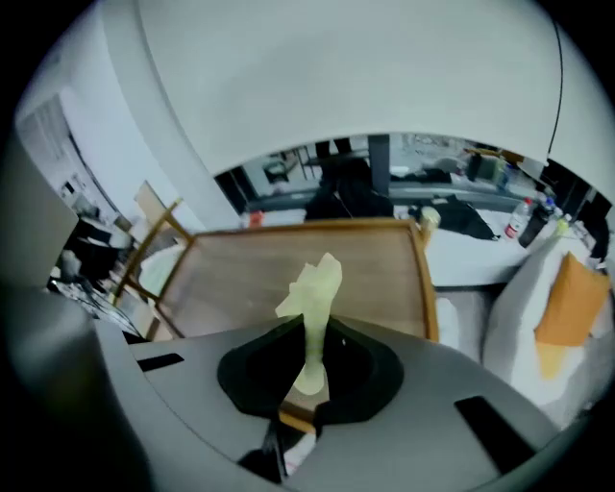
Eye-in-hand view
> farther from camera: the spot at [220, 124] or the spot at [224, 209]?
spot at [224, 209]
> Now determine: the spot at [393, 133] or the spot at [365, 219], which is farther from the camera?
spot at [393, 133]
> quick check: the spot at [416, 264] or the spot at [202, 290] closer to cam?
spot at [416, 264]
> At what distance from the camera does the spot at [365, 285] appear? Use inches. Just the number.
7.3
> How much distance lies between the spot at [365, 219] and the spot at [220, 124], point to point? Use inches. Just the number.
28.3
